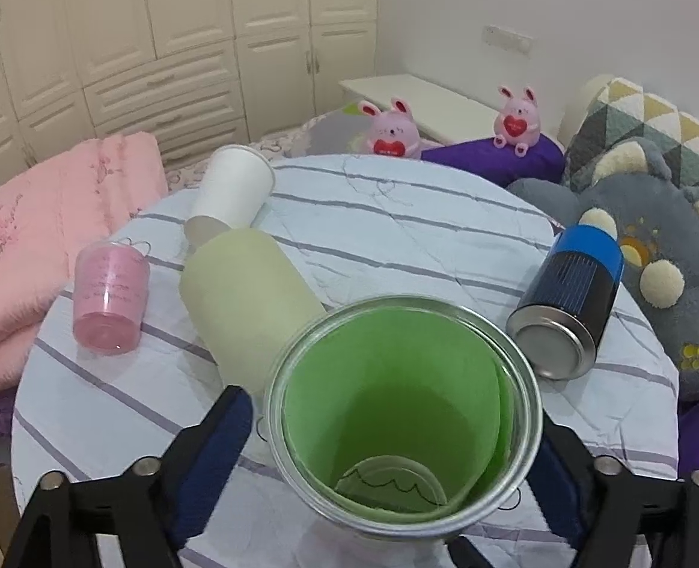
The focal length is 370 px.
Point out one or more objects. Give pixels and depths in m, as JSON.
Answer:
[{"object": "small pink jar", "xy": [108, 301], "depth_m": 0.224}, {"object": "round table", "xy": [442, 232], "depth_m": 0.330}, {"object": "pale yellow-green bottle", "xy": [246, 304], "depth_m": 0.197}, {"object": "white cap", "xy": [234, 187], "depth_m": 0.306}]

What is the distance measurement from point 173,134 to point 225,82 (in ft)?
1.208

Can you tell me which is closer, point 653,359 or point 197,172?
point 653,359

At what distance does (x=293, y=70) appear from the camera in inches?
66.94

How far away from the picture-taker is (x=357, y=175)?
0.407 m

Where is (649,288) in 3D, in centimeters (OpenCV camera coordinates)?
(56.0, 0.5, 52.9)

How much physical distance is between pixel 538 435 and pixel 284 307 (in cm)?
14.9

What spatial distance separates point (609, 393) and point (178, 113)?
195.1 centimetres

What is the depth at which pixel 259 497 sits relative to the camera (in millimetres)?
177

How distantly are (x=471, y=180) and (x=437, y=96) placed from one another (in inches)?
46.79

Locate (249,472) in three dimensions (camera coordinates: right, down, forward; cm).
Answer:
(-5.9, 10.7, 18.8)

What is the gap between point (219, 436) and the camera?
87mm

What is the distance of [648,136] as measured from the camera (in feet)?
1.955

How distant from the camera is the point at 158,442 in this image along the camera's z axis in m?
0.198

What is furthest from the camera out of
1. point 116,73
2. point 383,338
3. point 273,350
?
point 116,73

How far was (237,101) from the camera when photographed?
1.679 meters

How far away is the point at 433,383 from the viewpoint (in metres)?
0.116

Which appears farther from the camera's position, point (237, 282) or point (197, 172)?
point (197, 172)
